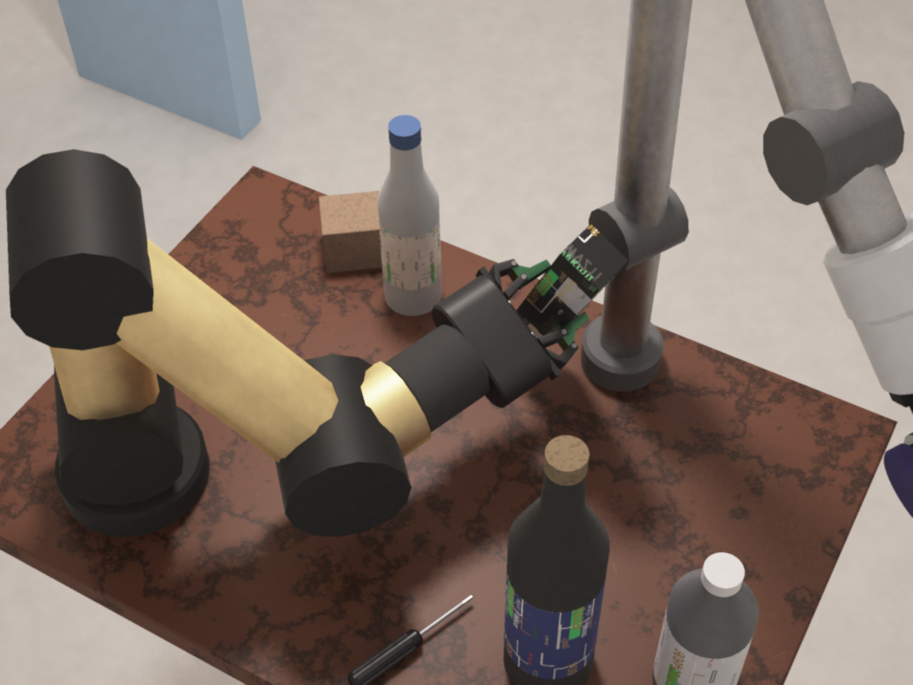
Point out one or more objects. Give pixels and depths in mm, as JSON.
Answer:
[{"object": "bottle", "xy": [707, 626], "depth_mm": 1004}]

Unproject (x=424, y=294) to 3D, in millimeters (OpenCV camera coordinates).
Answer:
(-32, -49, 1370)

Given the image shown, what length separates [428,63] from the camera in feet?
10.254

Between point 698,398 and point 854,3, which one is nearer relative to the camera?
point 698,398

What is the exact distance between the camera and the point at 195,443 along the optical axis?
49.04 inches

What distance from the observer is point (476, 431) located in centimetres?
129.5

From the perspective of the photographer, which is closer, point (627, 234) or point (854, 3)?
point (627, 234)

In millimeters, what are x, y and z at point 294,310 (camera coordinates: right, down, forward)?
(-168, -33, 1396)

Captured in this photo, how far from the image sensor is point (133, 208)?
3.385ft

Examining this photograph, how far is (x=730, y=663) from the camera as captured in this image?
3.389 feet

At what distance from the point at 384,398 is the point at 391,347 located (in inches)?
9.94

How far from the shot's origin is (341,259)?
141.6 centimetres

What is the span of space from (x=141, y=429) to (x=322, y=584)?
211 mm

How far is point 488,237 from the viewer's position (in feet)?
9.059

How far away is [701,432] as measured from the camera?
1.291 metres

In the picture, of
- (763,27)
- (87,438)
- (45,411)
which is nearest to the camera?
(763,27)

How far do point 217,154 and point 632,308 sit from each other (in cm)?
185.2

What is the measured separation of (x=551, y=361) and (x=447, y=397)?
106 mm
